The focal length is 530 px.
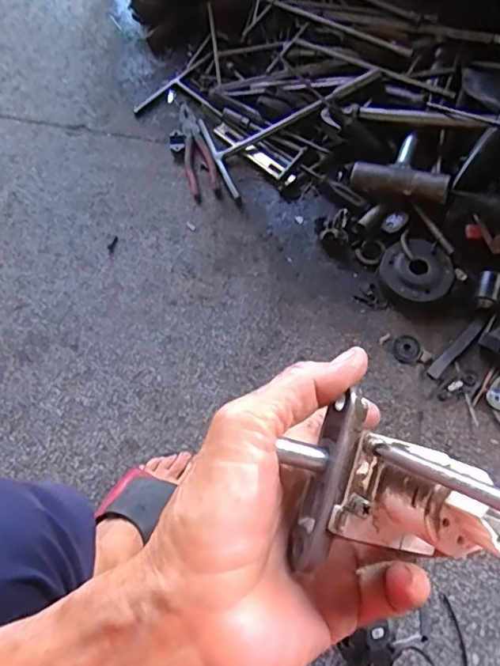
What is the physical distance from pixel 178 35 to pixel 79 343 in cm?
64.3

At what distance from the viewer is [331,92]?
2.889ft

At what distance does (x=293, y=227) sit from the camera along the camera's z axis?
0.844 metres

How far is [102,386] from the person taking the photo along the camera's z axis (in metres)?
0.741

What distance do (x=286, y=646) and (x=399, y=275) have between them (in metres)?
0.659

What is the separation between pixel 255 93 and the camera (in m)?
0.918

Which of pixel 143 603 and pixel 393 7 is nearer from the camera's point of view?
pixel 143 603

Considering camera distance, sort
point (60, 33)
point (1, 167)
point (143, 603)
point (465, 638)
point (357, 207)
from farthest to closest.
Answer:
1. point (60, 33)
2. point (1, 167)
3. point (357, 207)
4. point (465, 638)
5. point (143, 603)

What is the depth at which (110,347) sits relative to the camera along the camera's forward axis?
765mm

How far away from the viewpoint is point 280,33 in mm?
982

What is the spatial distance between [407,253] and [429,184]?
11.1cm

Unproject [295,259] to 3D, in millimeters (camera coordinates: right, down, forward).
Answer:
(70, -114, 820)

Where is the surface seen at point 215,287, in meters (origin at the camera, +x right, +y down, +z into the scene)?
(-0.052, -0.069, 0.805)

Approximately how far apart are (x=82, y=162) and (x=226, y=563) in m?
0.868

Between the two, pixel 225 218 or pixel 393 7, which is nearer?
pixel 225 218

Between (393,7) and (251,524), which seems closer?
(251,524)

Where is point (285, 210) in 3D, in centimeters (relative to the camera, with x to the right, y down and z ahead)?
(5.8, -19.8, 85.9)

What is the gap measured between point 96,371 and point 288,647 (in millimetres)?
616

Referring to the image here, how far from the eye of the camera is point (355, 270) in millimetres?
807

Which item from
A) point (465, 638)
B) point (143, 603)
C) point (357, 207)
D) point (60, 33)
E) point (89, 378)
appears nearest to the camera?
point (143, 603)

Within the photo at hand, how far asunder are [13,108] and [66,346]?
504 millimetres

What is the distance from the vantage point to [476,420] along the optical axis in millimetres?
712

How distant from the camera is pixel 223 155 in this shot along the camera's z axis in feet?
2.944
